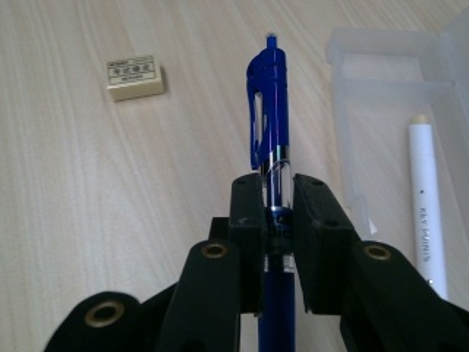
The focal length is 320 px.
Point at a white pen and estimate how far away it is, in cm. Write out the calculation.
Location: (427, 198)
Opposite edges: (413, 209), (439, 206)
Size in pixels = √((439 − 413)² + (209 − 206)²) = 26 px
Physical size ≈ 1.3 cm
Depth = focal length × physical size ÷ size in pixels = 320 × 1.3 ÷ 26 = 16.0 cm
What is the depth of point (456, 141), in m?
0.198
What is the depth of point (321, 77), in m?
0.214
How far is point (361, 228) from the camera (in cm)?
17.1
